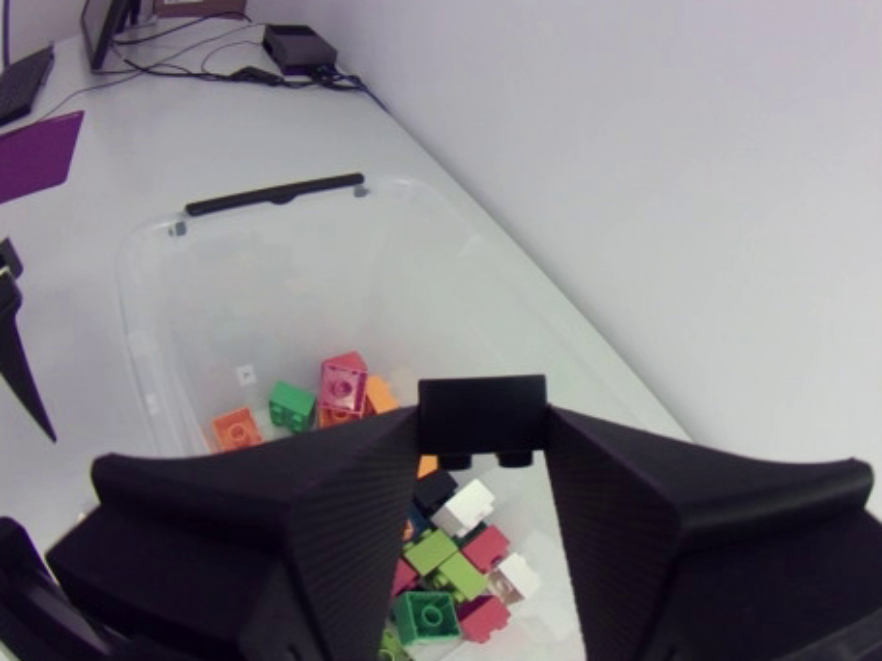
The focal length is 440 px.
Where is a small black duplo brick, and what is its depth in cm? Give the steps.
Pixel: (482, 404)
Endpoints: (483, 377), (486, 452)
Span in pixels = sqrt((486 - 483)^2 + (452 - 377)^2) = 75 px
Physical span: about 1.8 cm
Distance from the camera = focal length * physical span / span in pixels = 440 * 1.8 / 75 = 10.6 cm
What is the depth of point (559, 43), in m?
0.471
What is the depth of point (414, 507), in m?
0.270
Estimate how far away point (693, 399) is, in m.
0.455
